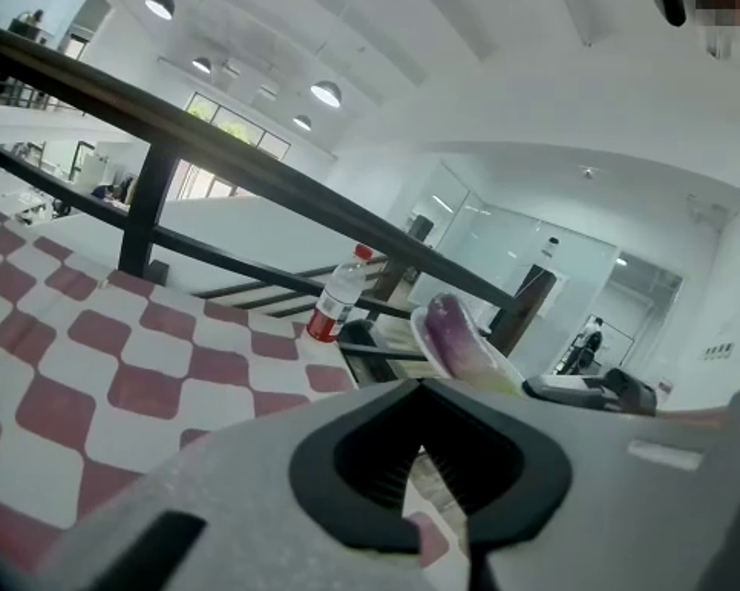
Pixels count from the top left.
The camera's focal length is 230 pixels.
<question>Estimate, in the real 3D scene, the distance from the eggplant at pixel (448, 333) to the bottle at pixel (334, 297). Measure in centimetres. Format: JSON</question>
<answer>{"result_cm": 27.9}</answer>
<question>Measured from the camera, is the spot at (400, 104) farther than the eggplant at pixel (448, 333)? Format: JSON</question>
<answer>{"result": true}</answer>
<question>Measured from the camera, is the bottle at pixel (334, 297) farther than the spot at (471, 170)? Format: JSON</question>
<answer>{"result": false}</answer>
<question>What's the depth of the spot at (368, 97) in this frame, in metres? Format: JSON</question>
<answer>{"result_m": 4.065}</answer>
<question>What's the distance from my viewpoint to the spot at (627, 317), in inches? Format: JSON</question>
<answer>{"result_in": 132.7}</answer>
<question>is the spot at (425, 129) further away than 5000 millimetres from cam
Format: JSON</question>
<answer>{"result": false}</answer>
